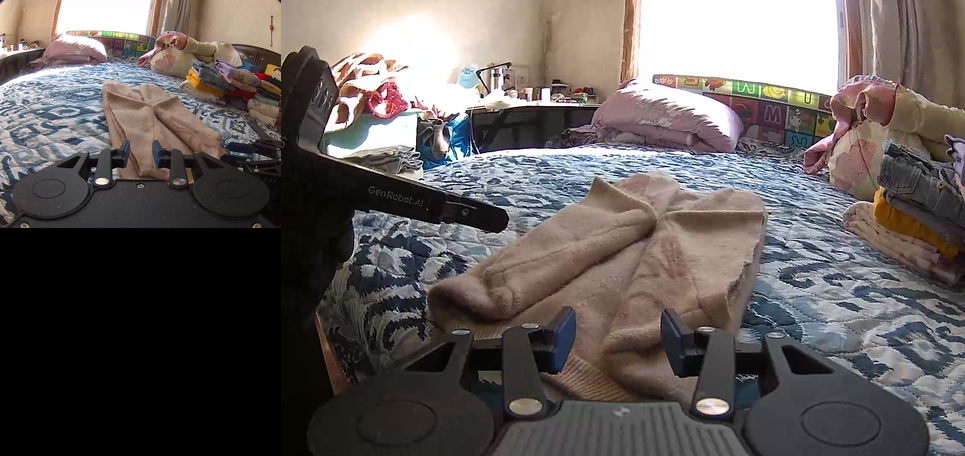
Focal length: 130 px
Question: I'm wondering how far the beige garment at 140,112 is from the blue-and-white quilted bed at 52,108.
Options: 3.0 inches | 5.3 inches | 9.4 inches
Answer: 9.4 inches

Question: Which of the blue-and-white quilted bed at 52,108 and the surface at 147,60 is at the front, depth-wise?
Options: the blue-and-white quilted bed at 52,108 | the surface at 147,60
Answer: the blue-and-white quilted bed at 52,108

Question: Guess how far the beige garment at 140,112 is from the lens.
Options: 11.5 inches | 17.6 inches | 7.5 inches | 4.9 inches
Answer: 11.5 inches

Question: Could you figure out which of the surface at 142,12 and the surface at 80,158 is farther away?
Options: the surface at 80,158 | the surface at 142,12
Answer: the surface at 142,12

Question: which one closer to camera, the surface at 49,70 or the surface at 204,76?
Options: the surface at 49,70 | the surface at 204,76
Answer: the surface at 204,76

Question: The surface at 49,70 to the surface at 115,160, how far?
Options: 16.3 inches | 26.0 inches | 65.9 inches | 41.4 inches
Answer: 41.4 inches

